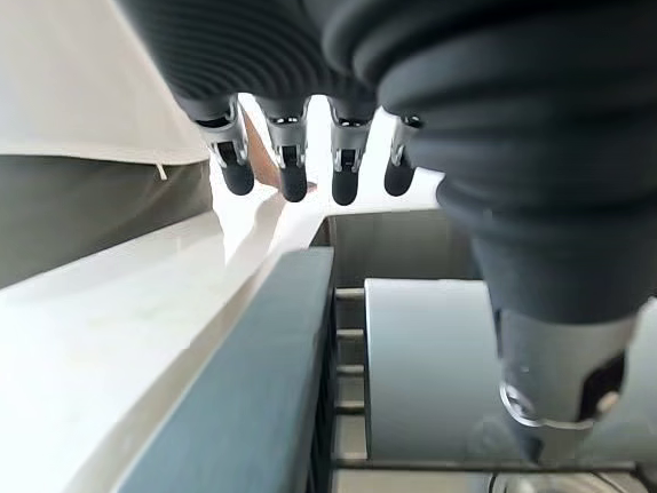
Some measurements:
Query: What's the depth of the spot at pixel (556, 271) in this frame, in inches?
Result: ~2.5 inches
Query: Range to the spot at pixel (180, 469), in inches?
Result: ~2.4 inches
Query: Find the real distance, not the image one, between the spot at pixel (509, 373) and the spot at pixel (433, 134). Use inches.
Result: ~2.3 inches
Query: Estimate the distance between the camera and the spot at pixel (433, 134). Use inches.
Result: ~2.5 inches
